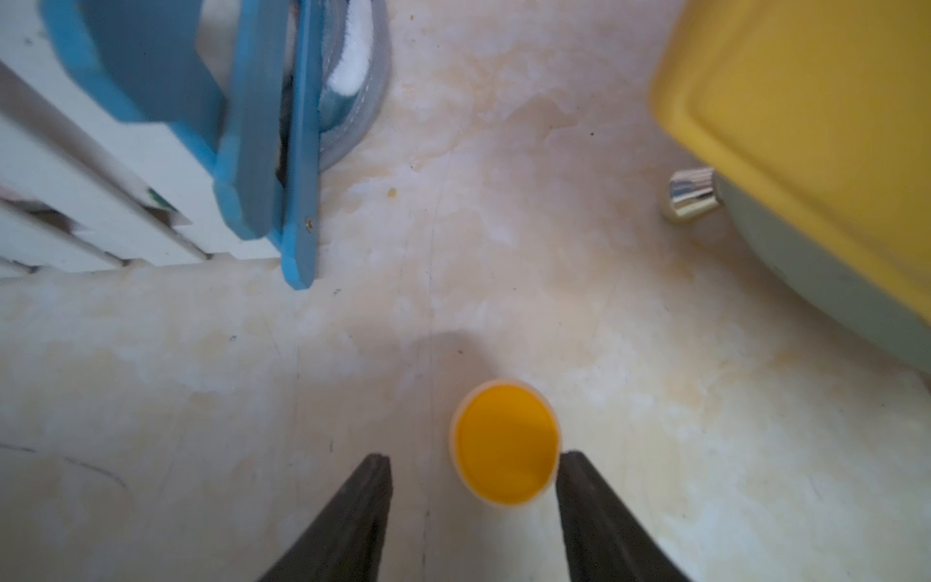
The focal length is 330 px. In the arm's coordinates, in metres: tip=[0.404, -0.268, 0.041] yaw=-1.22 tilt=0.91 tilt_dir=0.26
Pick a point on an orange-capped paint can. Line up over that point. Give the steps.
Orange-capped paint can: pixel (505, 443)
Spot straight below the gripper: (470, 472)
Gap right in the image ~ 0.010 m
Gap up in the image ~ 0.007 m
Image right, in the arm's axes = (cos(yaw), sin(yaw)) = (cos(-1.22), sin(-1.22)) = (0.344, -0.939)
Image up, in the arm's axes = (-sin(yaw), cos(yaw)) = (0.939, 0.344)
Move = gap right * image right + gap up * image up = 0.010 * (0.344, -0.939) + 0.007 * (0.939, 0.344) = (0.010, -0.007) m
Target = tip + move = (0.404, -0.268) + (0.010, -0.007) = (0.414, -0.275) m
Distance to move = sqrt(0.010**2 + (-0.007)**2) = 0.012 m
Already lined up (within 0.02 m)? 0.012 < 0.02, so yes
